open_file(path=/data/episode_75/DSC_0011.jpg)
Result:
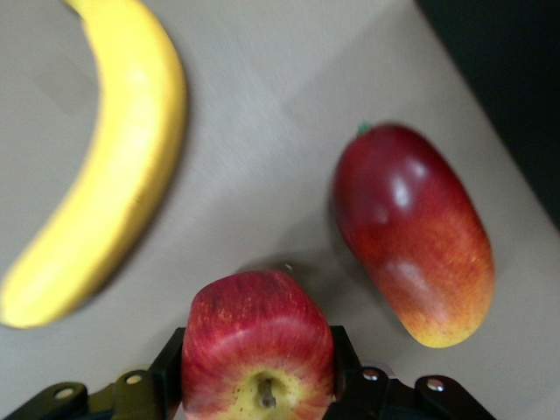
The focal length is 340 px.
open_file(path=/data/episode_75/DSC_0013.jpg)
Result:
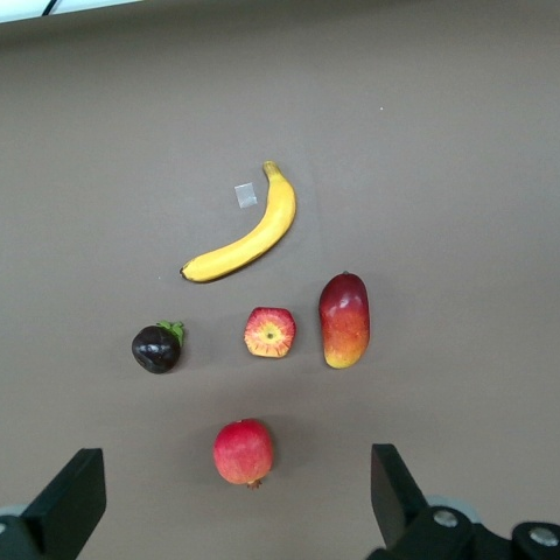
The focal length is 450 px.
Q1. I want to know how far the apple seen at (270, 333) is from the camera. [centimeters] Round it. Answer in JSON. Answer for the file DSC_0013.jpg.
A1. {"value_cm": 56}

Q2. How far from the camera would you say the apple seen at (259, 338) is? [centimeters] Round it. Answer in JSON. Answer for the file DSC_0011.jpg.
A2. {"value_cm": 13}

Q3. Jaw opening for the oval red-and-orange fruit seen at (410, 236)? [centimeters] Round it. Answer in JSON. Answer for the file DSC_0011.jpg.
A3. {"value_cm": 6}

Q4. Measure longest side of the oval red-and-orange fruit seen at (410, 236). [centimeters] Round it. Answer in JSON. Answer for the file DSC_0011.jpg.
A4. {"value_cm": 11}

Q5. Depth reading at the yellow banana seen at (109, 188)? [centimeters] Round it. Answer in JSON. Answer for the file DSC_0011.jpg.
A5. {"value_cm": 16}

